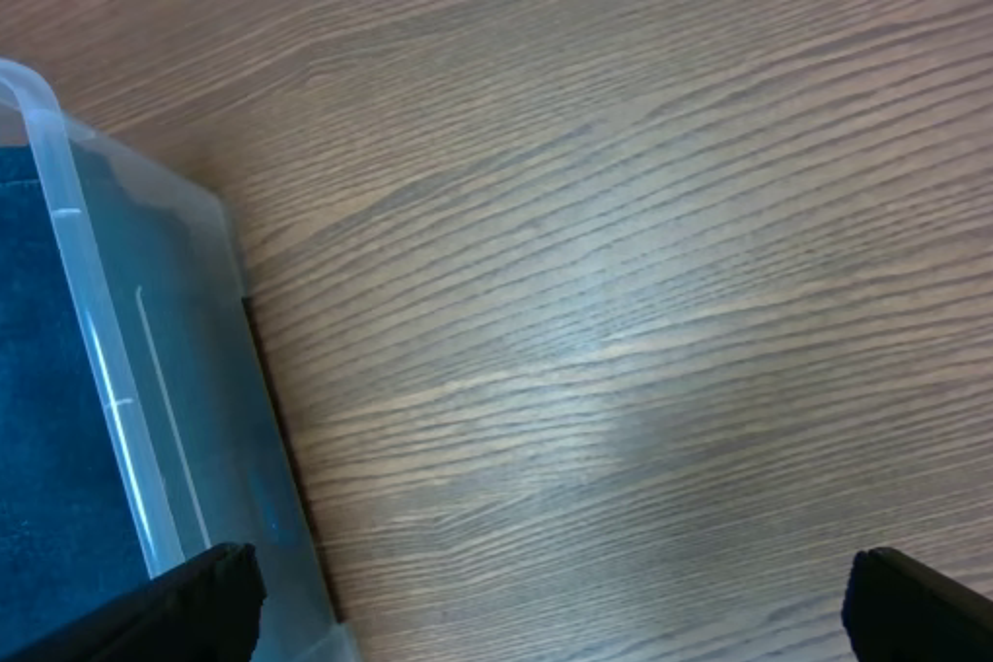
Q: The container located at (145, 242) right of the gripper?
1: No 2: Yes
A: 1
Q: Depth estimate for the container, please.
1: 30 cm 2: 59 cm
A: 1
